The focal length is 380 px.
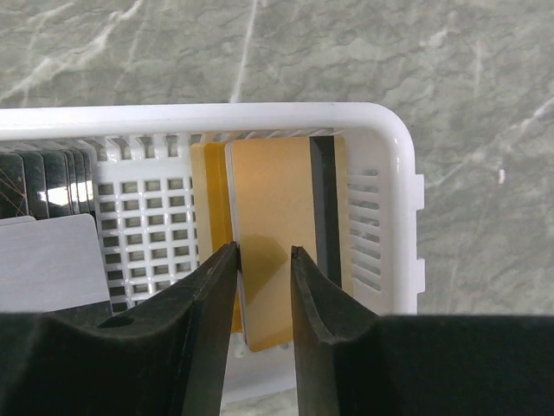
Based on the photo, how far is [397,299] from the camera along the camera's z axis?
0.501 feet

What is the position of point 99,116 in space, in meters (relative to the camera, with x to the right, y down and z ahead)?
(-0.057, -0.030, 0.121)

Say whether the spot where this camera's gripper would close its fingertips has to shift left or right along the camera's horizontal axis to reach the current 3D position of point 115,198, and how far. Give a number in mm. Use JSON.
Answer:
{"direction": "left", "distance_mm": 63}

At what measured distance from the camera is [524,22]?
203mm

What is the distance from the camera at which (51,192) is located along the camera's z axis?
14.9 centimetres

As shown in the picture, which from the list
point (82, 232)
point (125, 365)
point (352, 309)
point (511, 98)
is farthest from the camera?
point (511, 98)

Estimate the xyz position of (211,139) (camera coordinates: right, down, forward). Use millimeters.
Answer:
(-27, -28, 154)

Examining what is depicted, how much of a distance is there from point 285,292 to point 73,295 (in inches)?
3.33

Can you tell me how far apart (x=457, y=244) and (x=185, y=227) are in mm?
147

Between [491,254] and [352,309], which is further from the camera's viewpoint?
[491,254]

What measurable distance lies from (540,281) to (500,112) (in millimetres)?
106

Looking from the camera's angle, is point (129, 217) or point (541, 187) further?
point (541, 187)

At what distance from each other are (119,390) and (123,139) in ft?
0.413

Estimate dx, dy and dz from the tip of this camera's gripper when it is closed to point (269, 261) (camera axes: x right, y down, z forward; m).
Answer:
(0.002, 0.003, 0.002)

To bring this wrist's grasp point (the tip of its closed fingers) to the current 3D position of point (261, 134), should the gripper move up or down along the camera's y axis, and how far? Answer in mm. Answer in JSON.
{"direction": "up", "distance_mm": 47}

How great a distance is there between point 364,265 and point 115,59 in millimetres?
138

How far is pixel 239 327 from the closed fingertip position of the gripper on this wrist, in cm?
3.3

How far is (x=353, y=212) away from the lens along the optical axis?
6.70 inches

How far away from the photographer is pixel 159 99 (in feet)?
0.530

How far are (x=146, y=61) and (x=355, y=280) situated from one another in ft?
0.435

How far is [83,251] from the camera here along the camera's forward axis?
14.9 centimetres

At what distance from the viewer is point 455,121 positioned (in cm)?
19.9

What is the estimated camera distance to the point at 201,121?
0.425ft

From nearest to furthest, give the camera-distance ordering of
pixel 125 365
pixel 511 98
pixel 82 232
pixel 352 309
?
pixel 125 365 < pixel 352 309 < pixel 82 232 < pixel 511 98

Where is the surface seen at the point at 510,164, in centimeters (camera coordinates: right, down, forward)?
(13.2, -2.5, 21.1)

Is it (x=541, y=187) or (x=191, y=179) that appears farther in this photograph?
(x=541, y=187)

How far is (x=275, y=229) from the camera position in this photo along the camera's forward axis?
0.495 feet
